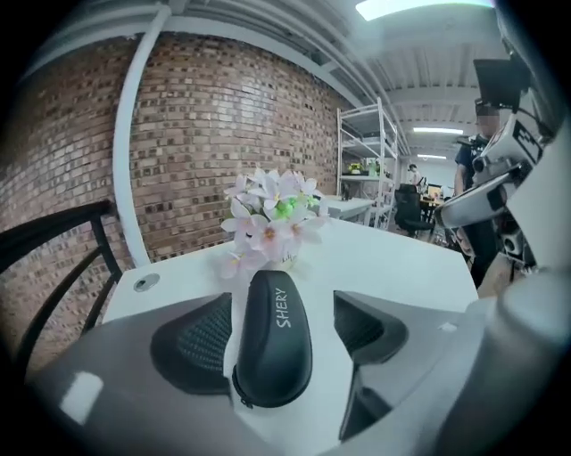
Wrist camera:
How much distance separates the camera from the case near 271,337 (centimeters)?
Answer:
The camera's distance to the case near 271,337 comes out to 9.3 cm.
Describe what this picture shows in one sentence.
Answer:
A gripper's jaws are on either side of a black case marked SHERY on a white table, with pale pink flowers behind it, a brick wall, white shelving and a person in the background.
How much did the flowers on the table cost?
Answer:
I can't tell the price of the flowers from the photo.
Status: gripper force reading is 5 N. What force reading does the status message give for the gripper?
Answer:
5 N
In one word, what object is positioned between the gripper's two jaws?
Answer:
Case
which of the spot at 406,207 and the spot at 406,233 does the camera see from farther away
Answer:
From the camera's viewpoint, the farther of the spot at 406,207 and the spot at 406,233 is the spot at 406,233.
